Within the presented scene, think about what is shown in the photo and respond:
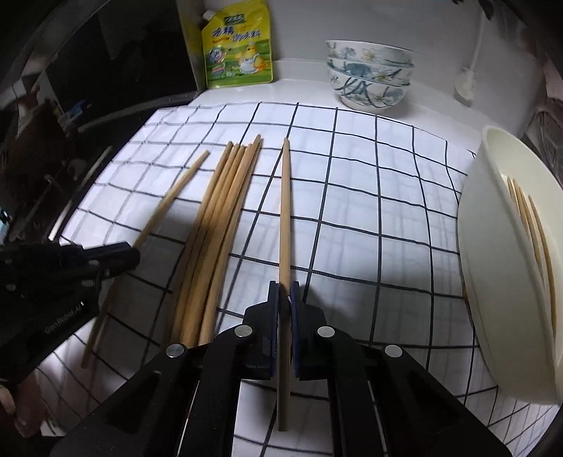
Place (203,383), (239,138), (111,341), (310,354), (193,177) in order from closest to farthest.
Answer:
(203,383) < (310,354) < (111,341) < (193,177) < (239,138)

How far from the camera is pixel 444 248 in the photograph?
0.141m

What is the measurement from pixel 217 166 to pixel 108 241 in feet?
0.422

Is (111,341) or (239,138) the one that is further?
(239,138)

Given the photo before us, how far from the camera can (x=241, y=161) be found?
18.8 cm

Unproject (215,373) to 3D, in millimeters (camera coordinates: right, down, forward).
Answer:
(-20, 39, 53)

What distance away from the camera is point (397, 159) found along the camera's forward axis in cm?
19.0

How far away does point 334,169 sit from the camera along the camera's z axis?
18.2 centimetres

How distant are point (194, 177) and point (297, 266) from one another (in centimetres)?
12.9

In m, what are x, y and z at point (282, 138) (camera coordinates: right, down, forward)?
(-0.001, -0.105, 0.207)

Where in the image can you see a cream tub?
[493,281]

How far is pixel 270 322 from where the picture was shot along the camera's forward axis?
83 mm

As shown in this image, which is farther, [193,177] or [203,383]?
[193,177]

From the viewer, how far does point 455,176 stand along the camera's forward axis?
0.595ft

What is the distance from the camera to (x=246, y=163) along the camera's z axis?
0.608ft

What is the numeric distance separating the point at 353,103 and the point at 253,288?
25.7 centimetres

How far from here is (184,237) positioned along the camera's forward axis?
0.511 feet
